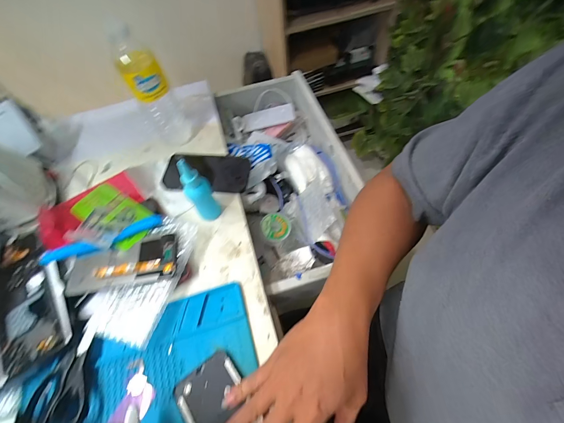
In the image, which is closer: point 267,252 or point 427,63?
point 267,252

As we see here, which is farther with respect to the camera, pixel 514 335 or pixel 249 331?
pixel 249 331

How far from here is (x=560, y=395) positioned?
18.0 cm

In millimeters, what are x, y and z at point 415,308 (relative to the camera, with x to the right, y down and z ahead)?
(145, 105, 310)

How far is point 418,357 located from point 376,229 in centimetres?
14.9

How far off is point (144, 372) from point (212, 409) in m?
0.10

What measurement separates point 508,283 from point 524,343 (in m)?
0.04

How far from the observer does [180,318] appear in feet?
1.26

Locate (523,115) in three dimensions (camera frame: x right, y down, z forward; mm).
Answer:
(187, -74, 223)

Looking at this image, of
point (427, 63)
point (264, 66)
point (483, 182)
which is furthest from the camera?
point (264, 66)

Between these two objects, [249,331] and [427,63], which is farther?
[427,63]

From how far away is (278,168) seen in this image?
0.58 metres

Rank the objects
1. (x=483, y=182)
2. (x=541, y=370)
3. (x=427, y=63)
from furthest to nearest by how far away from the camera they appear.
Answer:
1. (x=427, y=63)
2. (x=483, y=182)
3. (x=541, y=370)

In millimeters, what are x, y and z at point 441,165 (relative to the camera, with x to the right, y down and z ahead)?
(178, -50, 319)

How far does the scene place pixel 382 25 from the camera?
39.53 inches

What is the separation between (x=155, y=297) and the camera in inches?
14.99

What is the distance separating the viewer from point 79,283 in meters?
0.41

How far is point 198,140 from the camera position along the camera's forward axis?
1.874 feet

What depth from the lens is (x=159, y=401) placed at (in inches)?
13.24

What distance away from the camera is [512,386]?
0.688 feet

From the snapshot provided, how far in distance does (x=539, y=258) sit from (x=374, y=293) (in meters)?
0.15

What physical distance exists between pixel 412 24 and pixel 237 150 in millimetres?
703

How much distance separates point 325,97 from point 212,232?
88.4 cm
